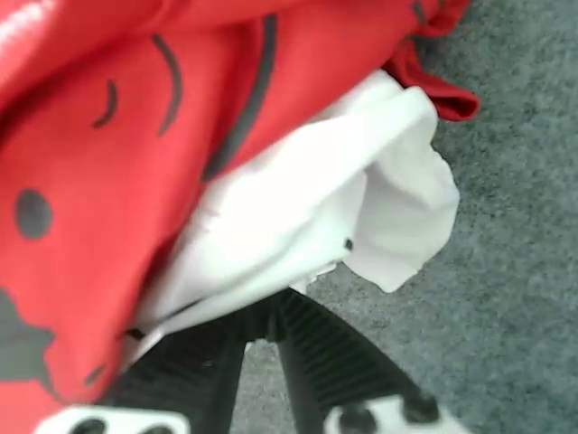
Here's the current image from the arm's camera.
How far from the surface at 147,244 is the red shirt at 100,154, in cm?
1.9 centimetres.
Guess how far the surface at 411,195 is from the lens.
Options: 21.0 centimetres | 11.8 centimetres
11.8 centimetres
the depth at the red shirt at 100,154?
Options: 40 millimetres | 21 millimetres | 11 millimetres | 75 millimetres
75 millimetres
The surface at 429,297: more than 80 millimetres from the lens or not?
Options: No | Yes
Yes
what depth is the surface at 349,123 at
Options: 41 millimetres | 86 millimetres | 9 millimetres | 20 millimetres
86 millimetres
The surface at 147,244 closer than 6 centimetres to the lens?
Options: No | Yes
No
